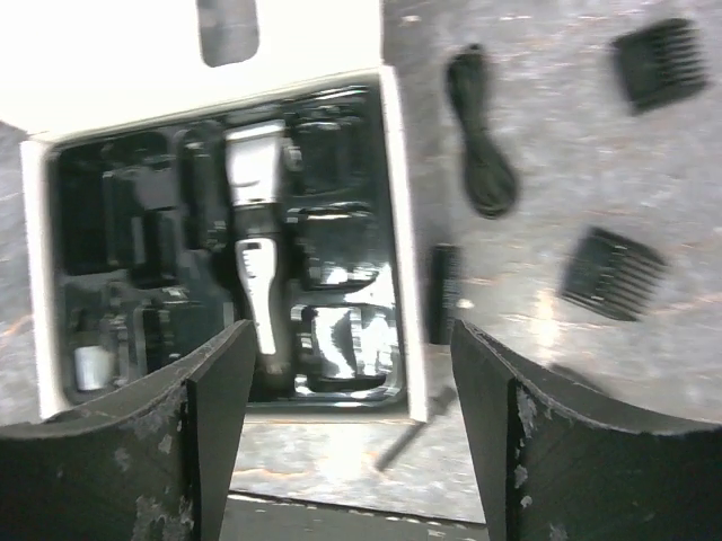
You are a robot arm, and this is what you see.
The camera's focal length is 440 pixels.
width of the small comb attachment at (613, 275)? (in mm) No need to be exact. Approximately 51 mm
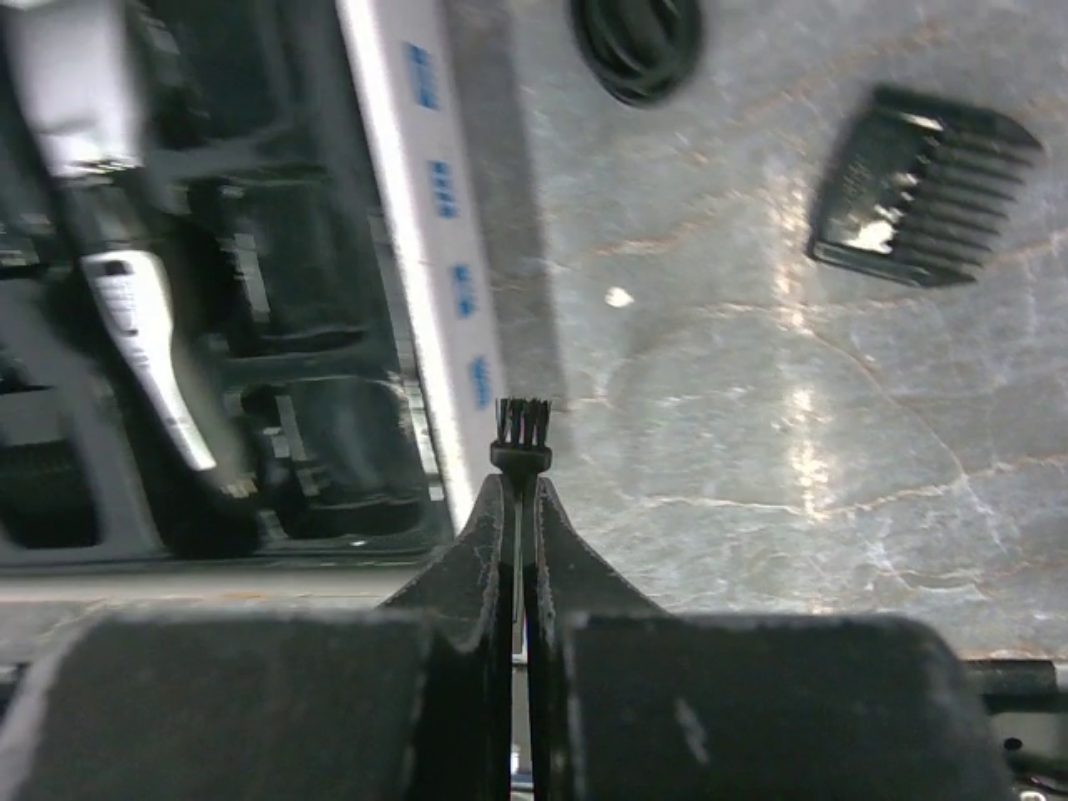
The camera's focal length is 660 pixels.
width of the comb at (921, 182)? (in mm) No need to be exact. Approximately 52 mm
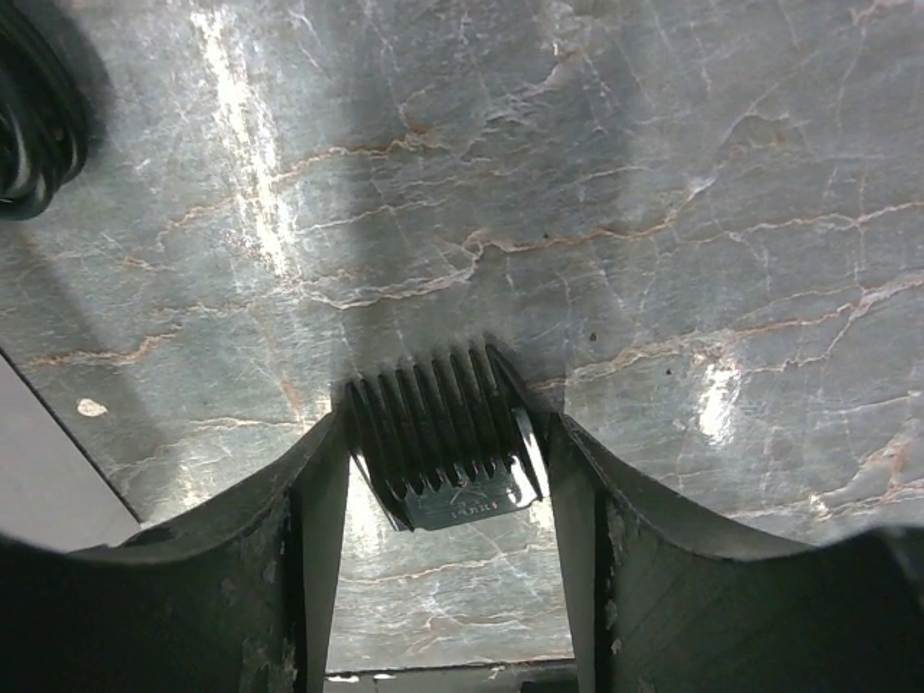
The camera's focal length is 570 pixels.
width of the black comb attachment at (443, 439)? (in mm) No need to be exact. Approximately 47 mm
